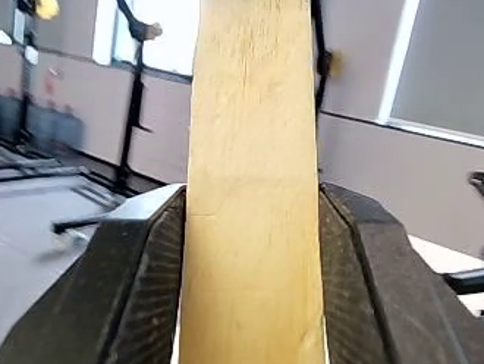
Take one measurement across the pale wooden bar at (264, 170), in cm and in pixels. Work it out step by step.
Real span ≈ 2.9 cm
Edge pixels: (188, 170), (317, 170)
Span in pixels = 317 - 188 = 129 px
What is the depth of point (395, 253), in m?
0.071
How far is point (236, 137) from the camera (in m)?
0.103
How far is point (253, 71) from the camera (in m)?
0.109
